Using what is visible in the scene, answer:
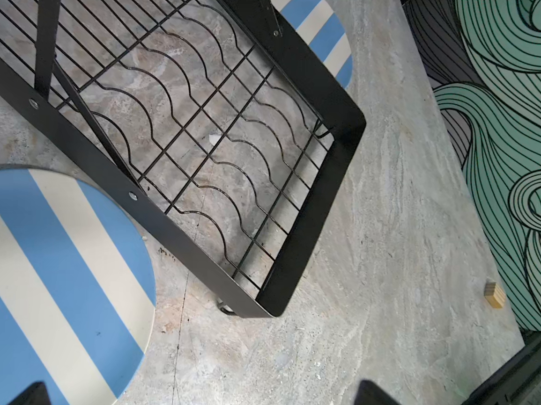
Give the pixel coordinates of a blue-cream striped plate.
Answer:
[2, 295]

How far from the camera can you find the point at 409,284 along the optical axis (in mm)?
518

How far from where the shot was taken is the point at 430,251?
0.576 metres

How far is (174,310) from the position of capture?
28.5cm

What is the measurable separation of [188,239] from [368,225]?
1.076ft

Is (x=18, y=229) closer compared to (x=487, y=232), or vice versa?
(x=18, y=229)

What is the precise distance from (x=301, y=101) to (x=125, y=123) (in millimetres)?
251

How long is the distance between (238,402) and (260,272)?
12.2 cm

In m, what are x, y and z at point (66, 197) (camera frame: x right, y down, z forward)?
(-0.176, -0.005, 0.243)

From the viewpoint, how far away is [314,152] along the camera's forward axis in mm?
454

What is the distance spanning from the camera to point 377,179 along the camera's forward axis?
1.775ft

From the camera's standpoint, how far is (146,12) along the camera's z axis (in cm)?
32.7

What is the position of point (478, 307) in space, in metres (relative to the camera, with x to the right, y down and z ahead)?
(0.337, 0.167, 0.615)

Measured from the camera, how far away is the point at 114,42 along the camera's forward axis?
302mm

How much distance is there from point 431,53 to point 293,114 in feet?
1.716

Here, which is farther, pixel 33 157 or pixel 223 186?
pixel 223 186

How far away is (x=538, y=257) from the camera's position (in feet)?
2.370

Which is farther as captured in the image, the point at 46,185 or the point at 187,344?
the point at 187,344
